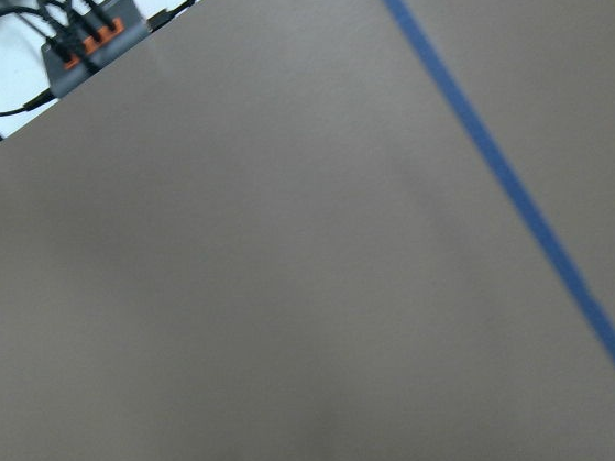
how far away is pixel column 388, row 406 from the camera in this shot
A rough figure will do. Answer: About 28cm
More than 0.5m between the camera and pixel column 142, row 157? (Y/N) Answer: N
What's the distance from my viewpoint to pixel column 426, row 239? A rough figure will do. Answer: About 29cm
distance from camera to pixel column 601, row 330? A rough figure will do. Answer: About 27cm
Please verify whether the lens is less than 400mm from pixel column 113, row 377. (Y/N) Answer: Y
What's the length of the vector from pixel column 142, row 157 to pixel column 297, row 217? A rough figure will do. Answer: About 11cm
